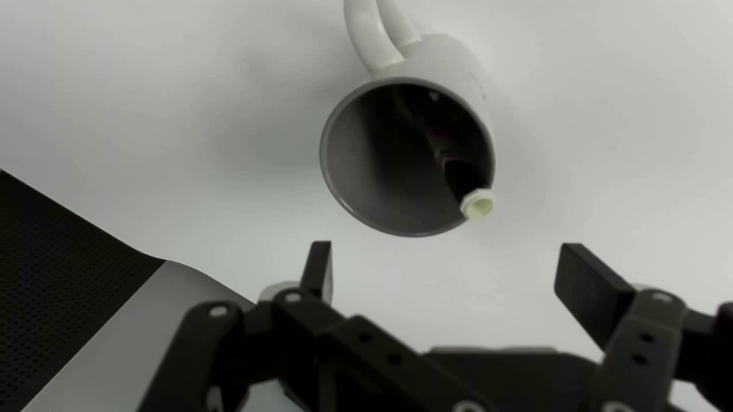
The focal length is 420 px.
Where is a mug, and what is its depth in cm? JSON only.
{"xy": [385, 178], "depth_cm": 24.8}
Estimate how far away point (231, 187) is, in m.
0.408
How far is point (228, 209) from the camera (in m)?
0.426
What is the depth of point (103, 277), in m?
0.731
